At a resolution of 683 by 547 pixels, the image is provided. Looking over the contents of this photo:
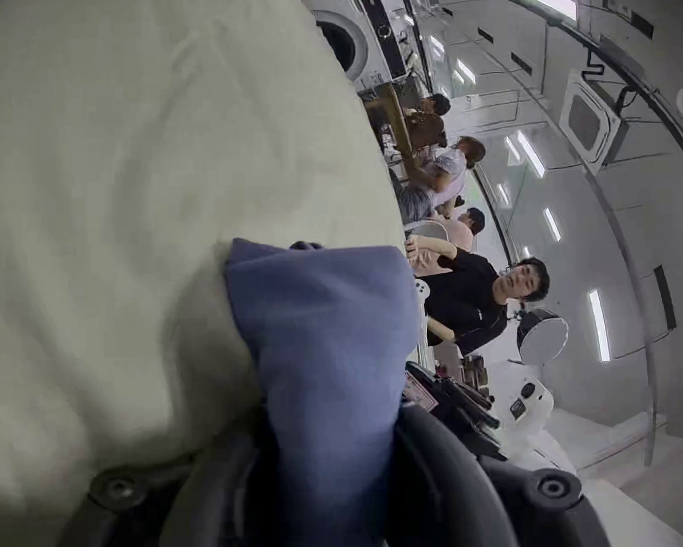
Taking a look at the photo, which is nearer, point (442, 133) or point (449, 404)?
point (449, 404)

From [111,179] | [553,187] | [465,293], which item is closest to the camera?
[111,179]

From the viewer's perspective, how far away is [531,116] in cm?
498.9

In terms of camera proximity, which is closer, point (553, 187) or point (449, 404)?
point (449, 404)

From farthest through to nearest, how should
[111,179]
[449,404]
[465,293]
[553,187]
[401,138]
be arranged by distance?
[553,187], [401,138], [465,293], [449,404], [111,179]

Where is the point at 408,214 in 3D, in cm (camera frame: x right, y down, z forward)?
(42.2, -37.3, 158.0)

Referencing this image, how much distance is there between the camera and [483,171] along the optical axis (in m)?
7.145

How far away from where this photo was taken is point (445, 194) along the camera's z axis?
165.0 cm

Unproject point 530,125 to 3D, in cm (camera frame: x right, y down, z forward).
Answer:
(529.2, -410.2, 524.7)

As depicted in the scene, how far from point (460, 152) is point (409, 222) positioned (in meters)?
0.663

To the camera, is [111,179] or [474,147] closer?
[111,179]

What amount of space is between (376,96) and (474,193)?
7241mm

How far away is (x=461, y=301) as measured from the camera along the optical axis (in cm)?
117.1

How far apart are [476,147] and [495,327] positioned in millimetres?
1293

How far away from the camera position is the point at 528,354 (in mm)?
3004

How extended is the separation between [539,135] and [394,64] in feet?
24.724

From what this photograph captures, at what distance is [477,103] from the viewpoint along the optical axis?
5.259 m

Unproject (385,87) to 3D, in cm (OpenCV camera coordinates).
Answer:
(24.5, -99.4, 115.5)

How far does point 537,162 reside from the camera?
155.15 inches

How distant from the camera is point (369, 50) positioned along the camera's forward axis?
0.926m

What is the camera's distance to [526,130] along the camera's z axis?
5466 mm

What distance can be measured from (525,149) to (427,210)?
4694 mm

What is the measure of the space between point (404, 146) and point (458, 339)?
1173 mm
